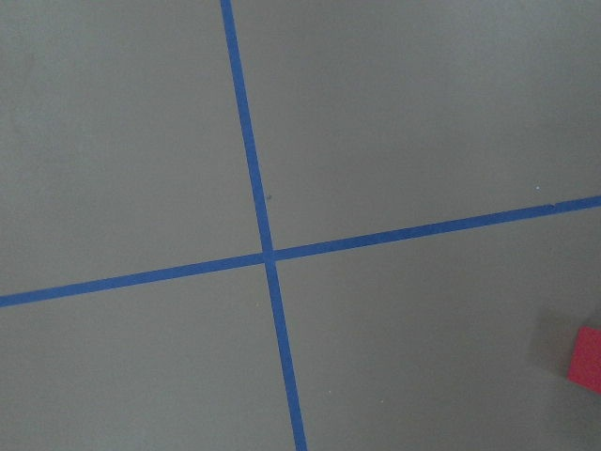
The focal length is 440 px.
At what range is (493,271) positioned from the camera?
1.291 feet

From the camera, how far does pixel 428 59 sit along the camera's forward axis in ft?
1.315

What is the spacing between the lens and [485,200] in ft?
1.288

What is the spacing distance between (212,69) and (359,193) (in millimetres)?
173

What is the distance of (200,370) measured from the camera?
0.389 metres

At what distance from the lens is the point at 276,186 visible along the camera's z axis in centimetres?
39.5

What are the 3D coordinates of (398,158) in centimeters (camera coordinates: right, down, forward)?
(8.9, -6.3, 39.6)

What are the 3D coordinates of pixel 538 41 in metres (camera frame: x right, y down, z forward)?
(0.220, -0.172, 0.401)

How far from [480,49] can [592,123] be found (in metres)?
0.123

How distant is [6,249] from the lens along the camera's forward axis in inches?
15.27

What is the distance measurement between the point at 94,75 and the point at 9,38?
0.278 ft

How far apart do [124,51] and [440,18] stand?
0.292 metres

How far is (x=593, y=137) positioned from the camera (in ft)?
1.307

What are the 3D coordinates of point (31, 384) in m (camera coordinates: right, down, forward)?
(-0.240, 0.141, 0.388)

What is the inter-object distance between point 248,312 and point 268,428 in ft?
0.335

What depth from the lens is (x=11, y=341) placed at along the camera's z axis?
38.7cm

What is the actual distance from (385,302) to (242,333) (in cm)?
13.1

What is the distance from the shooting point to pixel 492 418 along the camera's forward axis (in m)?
0.386
